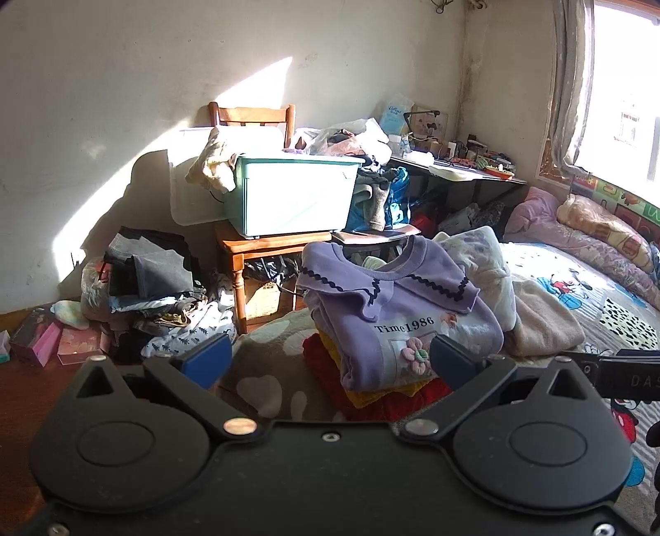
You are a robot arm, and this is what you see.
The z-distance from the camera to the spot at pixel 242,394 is 52.0 centimetres.
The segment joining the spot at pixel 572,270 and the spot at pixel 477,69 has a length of 172.8 centimetres.
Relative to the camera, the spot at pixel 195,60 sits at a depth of 101.0 centimetres.
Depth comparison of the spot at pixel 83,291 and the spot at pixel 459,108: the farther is the spot at pixel 459,108.
